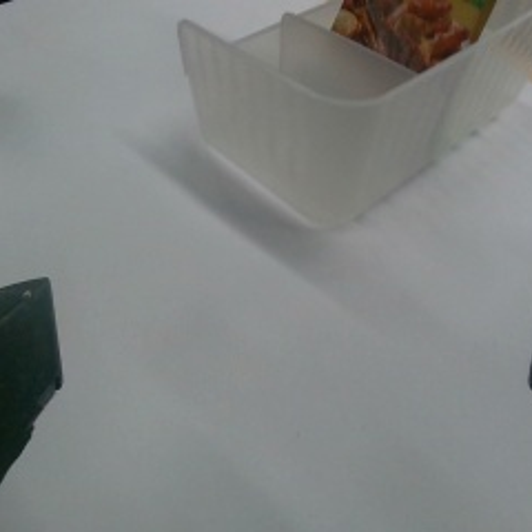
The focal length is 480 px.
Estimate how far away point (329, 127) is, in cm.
21.8
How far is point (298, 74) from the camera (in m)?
0.342
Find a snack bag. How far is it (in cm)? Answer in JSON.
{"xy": [413, 29], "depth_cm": 28.4}
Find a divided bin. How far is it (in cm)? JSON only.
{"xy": [326, 118], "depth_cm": 21.4}
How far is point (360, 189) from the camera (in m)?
0.255
